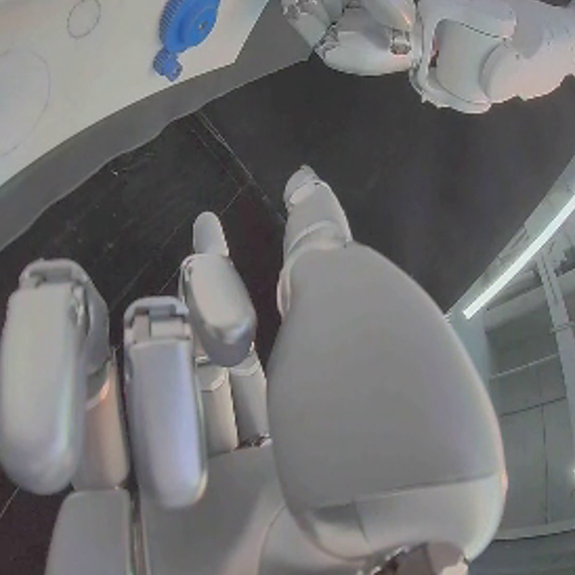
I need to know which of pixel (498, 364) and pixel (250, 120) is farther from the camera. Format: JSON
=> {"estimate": "pixel (498, 364)"}
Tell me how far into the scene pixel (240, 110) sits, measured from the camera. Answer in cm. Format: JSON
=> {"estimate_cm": 96.4}
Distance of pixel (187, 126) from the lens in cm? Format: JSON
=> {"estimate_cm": 91.0}
